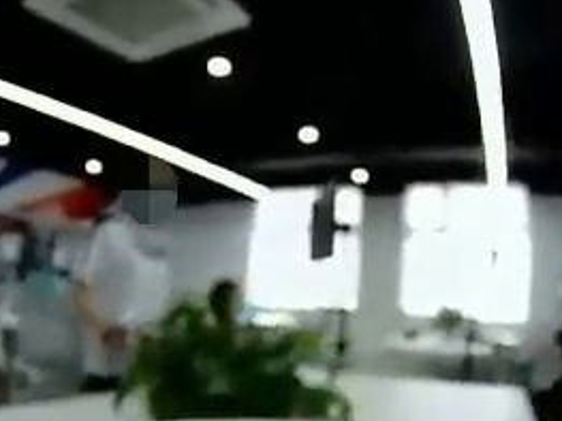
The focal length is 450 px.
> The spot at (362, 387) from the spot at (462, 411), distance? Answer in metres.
0.427 m.
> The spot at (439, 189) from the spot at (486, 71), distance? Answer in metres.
3.064 m.
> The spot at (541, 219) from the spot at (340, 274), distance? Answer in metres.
2.639 m.
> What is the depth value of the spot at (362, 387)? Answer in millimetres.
1562 mm.
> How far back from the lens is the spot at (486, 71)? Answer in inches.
101.5 in.
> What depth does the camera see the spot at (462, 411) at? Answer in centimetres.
123.1 cm.
